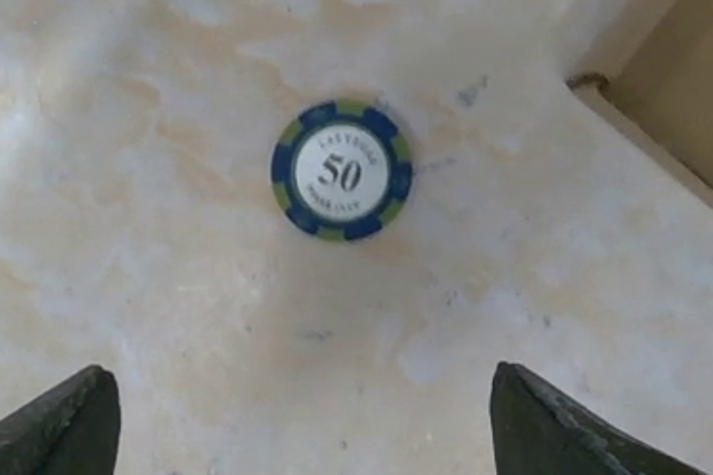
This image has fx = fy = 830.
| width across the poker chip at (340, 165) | 4.0 cm |
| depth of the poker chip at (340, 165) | 23.4 cm |
